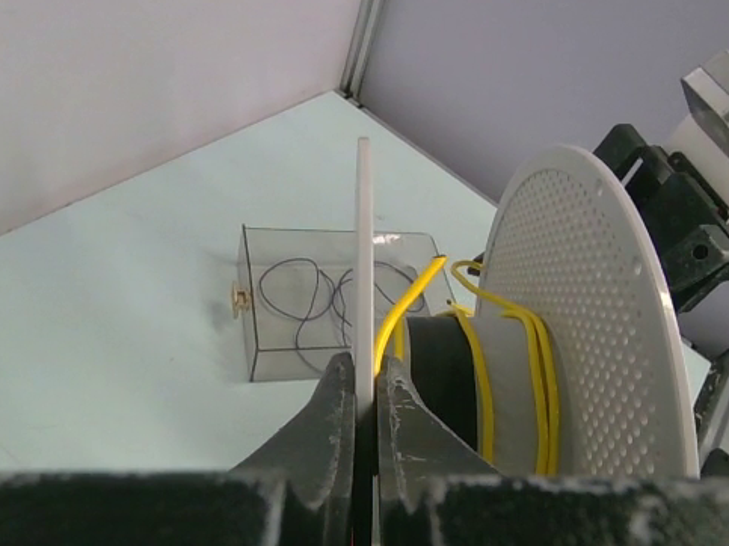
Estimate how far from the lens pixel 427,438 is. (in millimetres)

About 90 mm from the camera.

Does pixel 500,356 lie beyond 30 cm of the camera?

No

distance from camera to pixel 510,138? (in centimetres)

Looks like 89.7 cm.

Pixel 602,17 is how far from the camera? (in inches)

I'd say 29.1 in.

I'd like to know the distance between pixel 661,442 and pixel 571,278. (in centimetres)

It's about 5.8 cm.

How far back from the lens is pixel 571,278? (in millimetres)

It's about 166 mm away.

